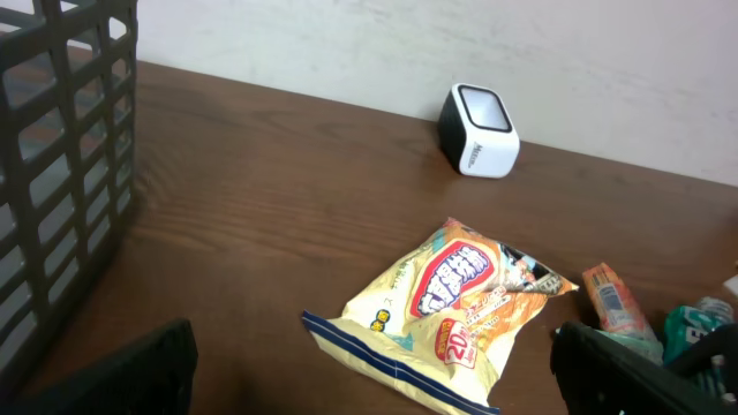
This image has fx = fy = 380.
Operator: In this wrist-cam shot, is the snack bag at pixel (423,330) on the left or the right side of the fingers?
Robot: right
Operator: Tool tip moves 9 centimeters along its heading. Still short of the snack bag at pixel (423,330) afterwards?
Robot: yep
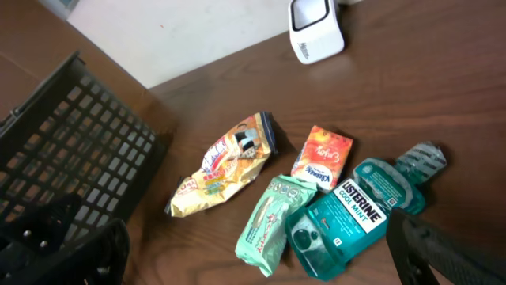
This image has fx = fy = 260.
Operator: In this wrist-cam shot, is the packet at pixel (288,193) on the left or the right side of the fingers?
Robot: right
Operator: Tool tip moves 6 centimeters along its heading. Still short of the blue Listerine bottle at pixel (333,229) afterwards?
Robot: yep
